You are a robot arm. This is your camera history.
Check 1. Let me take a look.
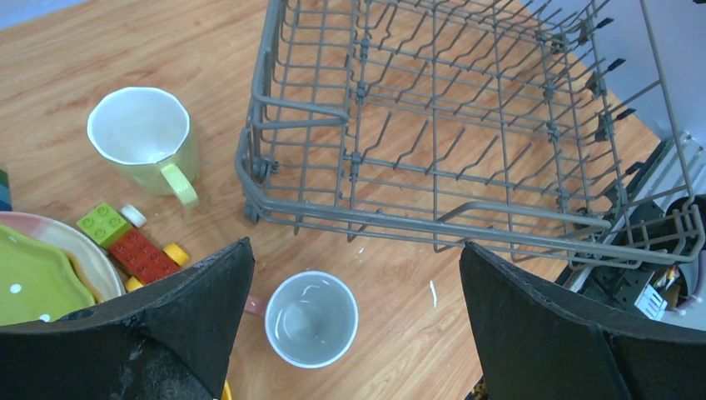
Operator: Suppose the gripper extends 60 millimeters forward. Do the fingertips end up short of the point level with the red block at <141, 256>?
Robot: Yes
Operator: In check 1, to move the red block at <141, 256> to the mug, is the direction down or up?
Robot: Up
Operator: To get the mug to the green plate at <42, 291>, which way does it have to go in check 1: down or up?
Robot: Down
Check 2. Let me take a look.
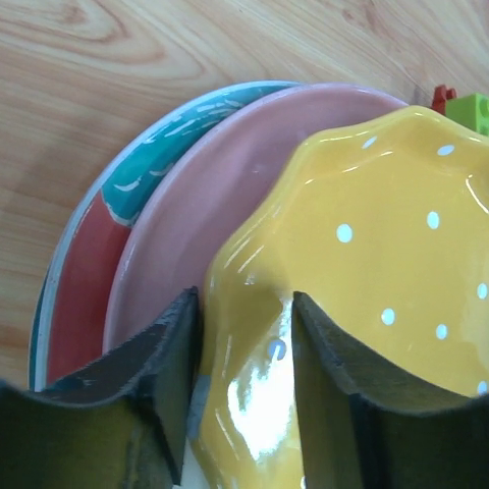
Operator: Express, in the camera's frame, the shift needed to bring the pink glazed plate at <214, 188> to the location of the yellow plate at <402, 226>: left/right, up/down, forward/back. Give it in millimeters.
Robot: Right: 74 millimeters; down: 10 millimeters; forward: 38 millimeters
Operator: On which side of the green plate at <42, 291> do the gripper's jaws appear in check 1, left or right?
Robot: Right
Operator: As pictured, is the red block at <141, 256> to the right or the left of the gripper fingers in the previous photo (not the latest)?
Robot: Left
